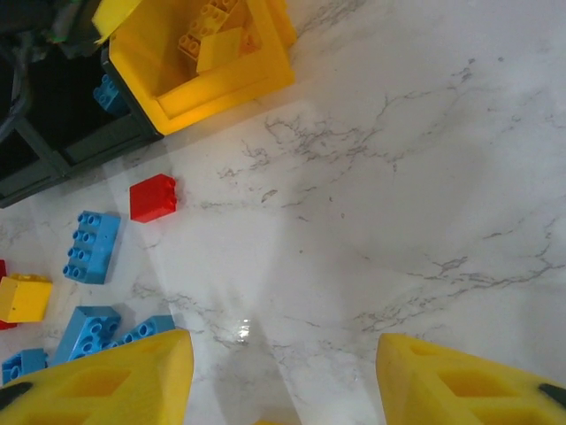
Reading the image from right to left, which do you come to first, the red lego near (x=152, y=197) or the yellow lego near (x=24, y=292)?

The red lego

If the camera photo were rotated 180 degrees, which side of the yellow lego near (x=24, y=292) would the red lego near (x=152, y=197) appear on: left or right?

Left

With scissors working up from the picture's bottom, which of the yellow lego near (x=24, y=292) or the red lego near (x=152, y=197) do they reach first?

The yellow lego

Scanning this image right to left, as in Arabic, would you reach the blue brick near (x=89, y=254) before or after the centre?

After

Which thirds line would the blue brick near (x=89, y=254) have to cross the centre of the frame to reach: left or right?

Right

